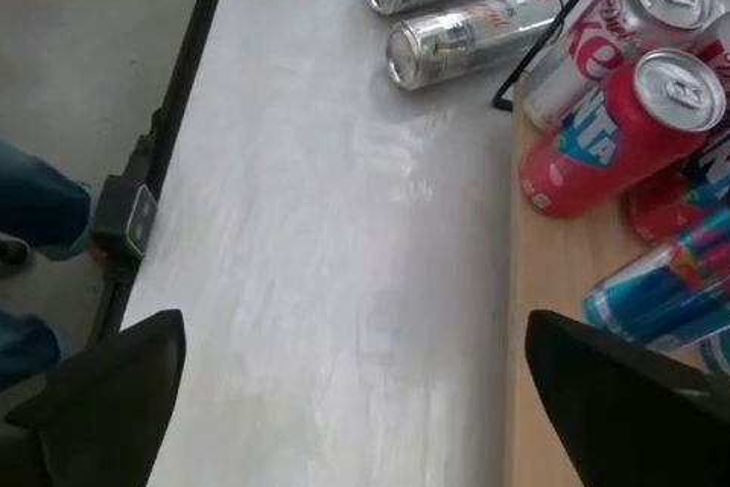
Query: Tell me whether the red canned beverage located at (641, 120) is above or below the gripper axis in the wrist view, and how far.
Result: Just 3.2 cm up.
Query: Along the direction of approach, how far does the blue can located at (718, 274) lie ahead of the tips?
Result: Something like 12.2 cm.
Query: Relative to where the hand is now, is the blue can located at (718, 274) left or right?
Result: My answer: right.
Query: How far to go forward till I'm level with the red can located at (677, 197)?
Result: 23.2 cm in the pointing direction.
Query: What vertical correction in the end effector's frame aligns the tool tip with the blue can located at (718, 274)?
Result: Go 3.4 cm down.
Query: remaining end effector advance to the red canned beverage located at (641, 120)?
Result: 18.3 cm ahead.
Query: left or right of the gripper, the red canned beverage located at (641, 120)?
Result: Right.
